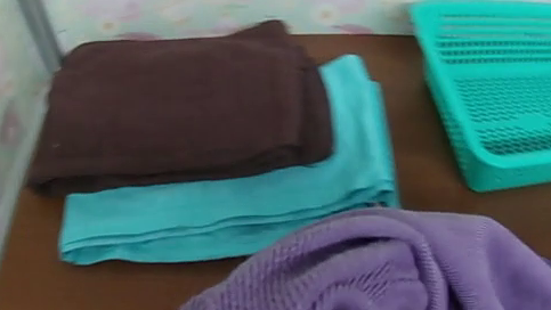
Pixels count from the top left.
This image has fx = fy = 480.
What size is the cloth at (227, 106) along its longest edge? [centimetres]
About 33.3 centimetres.
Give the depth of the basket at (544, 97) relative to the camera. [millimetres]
It's roughly 583 millimetres from the lens.
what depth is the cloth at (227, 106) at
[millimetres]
Somewhere near 533 millimetres.
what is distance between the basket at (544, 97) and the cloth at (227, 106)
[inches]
Around 17.7 inches, point to point.
